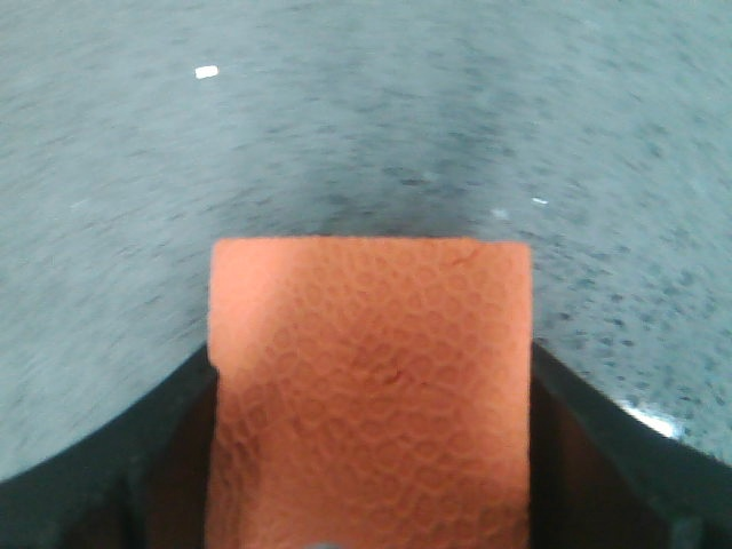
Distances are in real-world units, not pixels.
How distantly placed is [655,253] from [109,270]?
0.175 meters

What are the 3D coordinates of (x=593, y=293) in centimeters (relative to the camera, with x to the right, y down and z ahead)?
(6.5, 1.3, 16.1)

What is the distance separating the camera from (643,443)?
7.7 cm

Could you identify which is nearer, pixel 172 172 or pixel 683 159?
pixel 683 159

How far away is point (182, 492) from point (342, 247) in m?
0.046

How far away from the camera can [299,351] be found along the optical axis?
9.7cm

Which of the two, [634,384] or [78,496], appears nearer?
[78,496]

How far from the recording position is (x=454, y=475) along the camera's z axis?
0.092 m

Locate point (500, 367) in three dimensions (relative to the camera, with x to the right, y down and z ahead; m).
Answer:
(0.023, 0.020, 0.095)

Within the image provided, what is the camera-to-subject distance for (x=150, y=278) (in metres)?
0.192

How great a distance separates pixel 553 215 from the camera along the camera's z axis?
168 millimetres

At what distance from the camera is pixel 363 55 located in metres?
0.192

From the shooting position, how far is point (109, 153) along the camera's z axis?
206 mm

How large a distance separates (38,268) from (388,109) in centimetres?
13.6

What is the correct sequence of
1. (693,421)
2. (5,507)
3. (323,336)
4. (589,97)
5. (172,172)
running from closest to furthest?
(5,507), (323,336), (693,421), (589,97), (172,172)

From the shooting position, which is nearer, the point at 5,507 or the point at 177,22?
the point at 5,507

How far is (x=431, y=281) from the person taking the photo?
9.8 centimetres

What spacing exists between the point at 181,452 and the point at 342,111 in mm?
132

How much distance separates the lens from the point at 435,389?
95 mm

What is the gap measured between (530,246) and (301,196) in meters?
0.075

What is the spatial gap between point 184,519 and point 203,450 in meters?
0.010

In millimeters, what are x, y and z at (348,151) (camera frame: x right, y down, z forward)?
(-6, -32, 186)

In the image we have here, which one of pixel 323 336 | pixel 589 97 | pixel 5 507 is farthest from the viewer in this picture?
pixel 589 97
